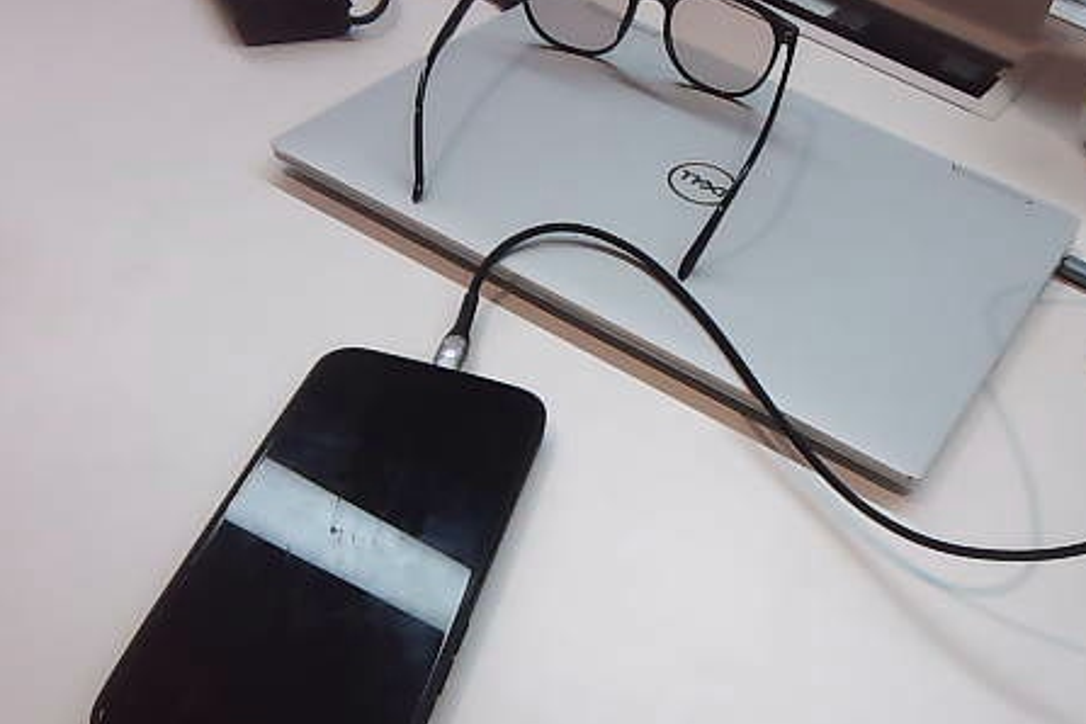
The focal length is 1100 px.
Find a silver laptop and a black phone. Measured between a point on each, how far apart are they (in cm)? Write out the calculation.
Silver laptop: at (870, 273), depth: about 46.4 cm
Black phone: at (275, 681), depth: about 30.0 cm
Offset in the image plane: about 23.5 cm
Depth offset = 46.4 - 30.0 = 16.4 cm
Distance = sqrt(offset in the image plane^2 + depth offset^2) = sqrt(23.5^2 + 16.4^2) = 28.7 cm
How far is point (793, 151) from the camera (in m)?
0.512
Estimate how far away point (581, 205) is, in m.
0.461
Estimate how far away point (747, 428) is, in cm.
40.9
